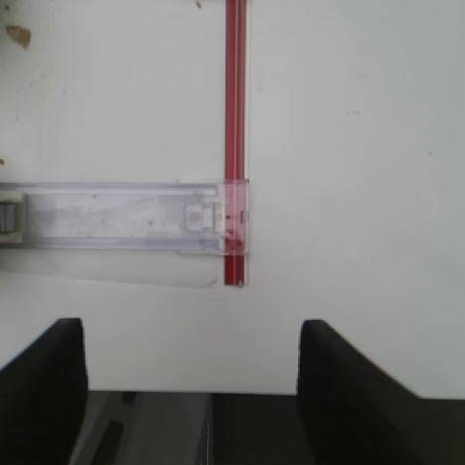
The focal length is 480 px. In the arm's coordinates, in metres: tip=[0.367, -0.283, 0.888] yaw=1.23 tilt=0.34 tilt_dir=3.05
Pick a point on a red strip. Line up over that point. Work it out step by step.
Red strip: pixel (235, 168)
Where the gripper would land: (213, 274)
Gap right in the picture ≈ 0.011 m
Gap up in the picture ≈ 0.055 m
Picture right, in the arm's axes = (cos(yaw), sin(yaw)) = (cos(1.23), sin(1.23)) = (0.334, 0.942)
Picture up, in the arm's axes = (-sin(yaw), cos(yaw)) = (-0.942, 0.334)
Move = gap right × picture right + gap up × picture up = 0.011 × (0.334, 0.942) + 0.055 × (-0.942, 0.334) = (-0.048, 0.029) m
Goal = tip + move = (0.367, -0.283) + (-0.048, 0.029) = (0.319, -0.254) m
Length of the move = √((-0.048)² + 0.029²) = 0.056 m
Already lined up (within 0.02 m)? 0.056 ≥ 0.02, so no
